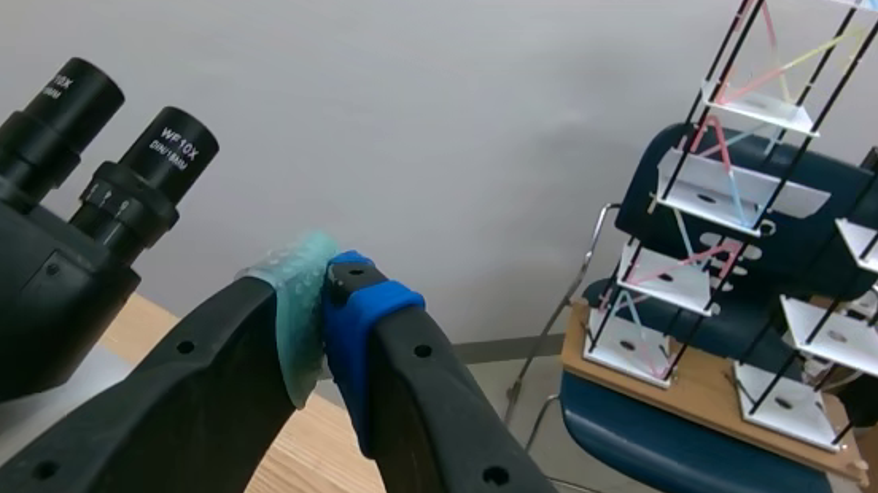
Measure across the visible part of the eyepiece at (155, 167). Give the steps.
Physical span ≈ 6.2 cm
Edges: (103, 243), (191, 116)
Span in the image = √((191 - 103)² + (243 - 116)²) = 155 px
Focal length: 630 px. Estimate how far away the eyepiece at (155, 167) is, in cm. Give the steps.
Depth = focal length × physical span / span in the image = 630 × 6.2 / 155 = 25.2 cm
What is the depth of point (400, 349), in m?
0.091
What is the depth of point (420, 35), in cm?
109.1
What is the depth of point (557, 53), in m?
1.189
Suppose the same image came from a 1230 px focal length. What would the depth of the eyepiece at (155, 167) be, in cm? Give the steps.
Depth = focal length × physical span / span in the image = 1230 × 6.2 / 155 = 49.2 cm
